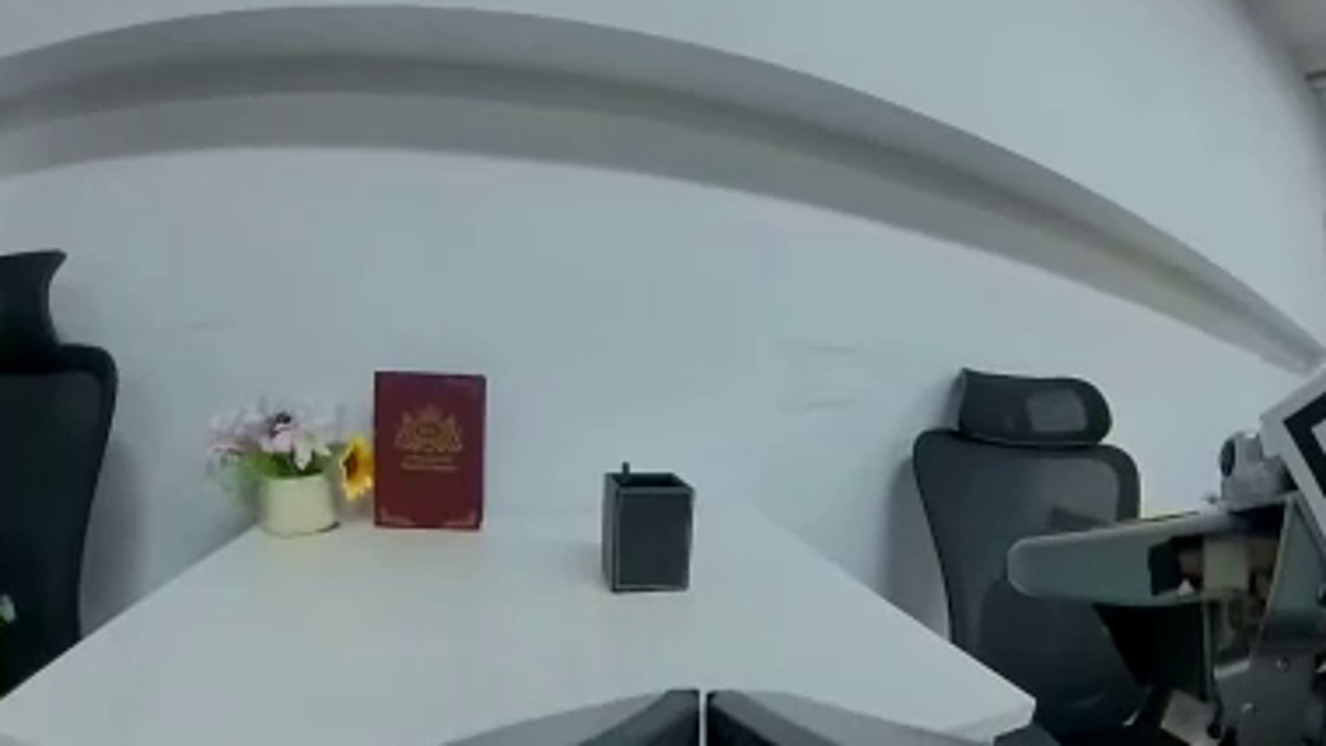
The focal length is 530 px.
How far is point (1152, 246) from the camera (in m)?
1.164
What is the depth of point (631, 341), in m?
0.836
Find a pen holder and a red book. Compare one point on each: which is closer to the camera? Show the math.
Pen holder: pixel (652, 534), depth ≈ 55.4 cm
Red book: pixel (428, 453), depth ≈ 68.8 cm
Comparison: 55.4 < 68.8
Answer: pen holder
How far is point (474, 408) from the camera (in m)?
0.698
